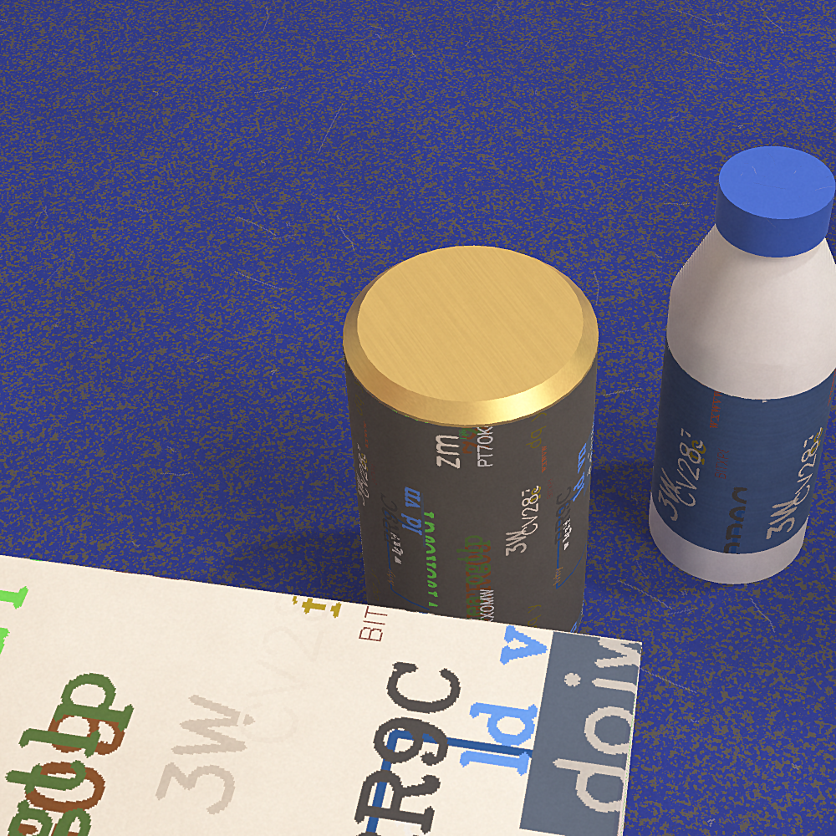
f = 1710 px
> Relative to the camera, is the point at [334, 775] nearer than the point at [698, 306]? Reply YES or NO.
YES
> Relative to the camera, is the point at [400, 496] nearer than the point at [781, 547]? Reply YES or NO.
YES
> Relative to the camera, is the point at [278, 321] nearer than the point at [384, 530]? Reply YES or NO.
NO
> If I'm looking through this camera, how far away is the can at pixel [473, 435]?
Depth: 16.6 inches.
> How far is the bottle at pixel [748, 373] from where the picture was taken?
18.2 inches from the camera.
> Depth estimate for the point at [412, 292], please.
17.5 inches.
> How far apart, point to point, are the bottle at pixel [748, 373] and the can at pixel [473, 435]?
The distance is about 3.5 inches.
